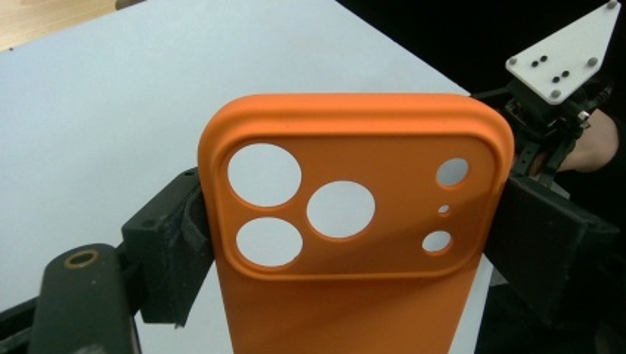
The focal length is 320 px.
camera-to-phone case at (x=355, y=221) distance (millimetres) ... 314
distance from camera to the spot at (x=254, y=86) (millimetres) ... 365
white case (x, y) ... white case not found
